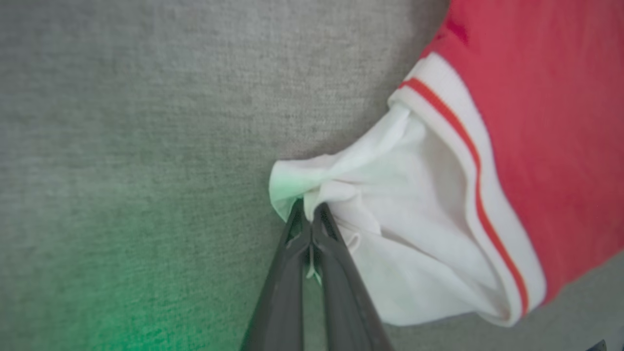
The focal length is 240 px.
Prompt: What's the depth of point (44, 188) in this frame (centimetres)? Digits only.
Response: 5.7

Prompt: depth from camera for point (72, 105)
Answer in centimetres. Digits only.
Response: 6.0

Prompt: Give me the depth of point (50, 233). Answer in centimetres. Digits only.
Response: 5.9

Prompt: Can you estimate how far point (55, 150) is from point (47, 13) (centimetres)? Digits only.
Response: 3.4

Prompt: I want to know how far point (84, 94) is from the camera. Answer in centimetres. Digits only.
Response: 6.0

Prompt: In this picture, how far from the camera is point (47, 13) (centimetres)? Digits only.
Response: 5.5

